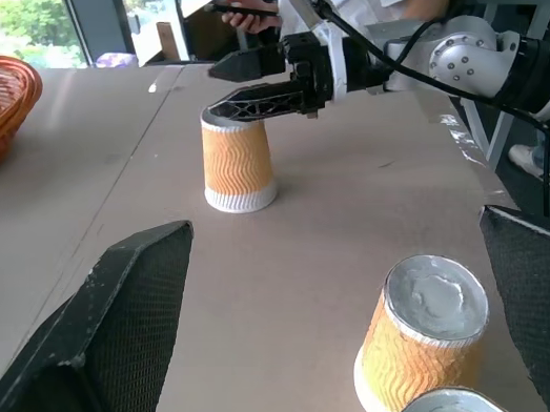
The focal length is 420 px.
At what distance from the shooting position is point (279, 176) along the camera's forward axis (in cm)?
42.1

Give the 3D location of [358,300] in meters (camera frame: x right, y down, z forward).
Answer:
(0.060, 0.069, 0.298)

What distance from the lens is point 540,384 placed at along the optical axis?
75mm

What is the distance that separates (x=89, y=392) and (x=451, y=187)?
384mm

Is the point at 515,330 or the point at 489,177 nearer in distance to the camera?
the point at 515,330

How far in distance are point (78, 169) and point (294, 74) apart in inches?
10.58

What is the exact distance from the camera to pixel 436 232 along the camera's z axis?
1.124ft

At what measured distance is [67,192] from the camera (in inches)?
16.68

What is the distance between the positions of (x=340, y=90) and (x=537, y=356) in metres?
0.27

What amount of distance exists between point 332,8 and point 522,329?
28.1 centimetres

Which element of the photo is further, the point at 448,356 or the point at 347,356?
the point at 347,356

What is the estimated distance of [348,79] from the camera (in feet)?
1.06

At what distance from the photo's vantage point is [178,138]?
0.49 metres

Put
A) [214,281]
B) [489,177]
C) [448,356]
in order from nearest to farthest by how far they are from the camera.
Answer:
[448,356]
[214,281]
[489,177]

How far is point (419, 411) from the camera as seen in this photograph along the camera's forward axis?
155mm

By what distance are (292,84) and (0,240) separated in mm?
290

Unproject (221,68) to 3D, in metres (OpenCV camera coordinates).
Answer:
(-0.047, -0.120, 0.367)

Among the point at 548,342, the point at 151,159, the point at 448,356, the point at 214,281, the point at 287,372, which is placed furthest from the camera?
the point at 151,159

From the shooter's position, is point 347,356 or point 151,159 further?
point 151,159

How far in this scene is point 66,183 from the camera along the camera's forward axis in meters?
0.44

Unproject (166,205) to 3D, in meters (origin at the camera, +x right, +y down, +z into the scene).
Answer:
(-0.101, 0.000, 0.396)

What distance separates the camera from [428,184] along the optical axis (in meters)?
0.40

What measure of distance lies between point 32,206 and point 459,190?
0.41 meters
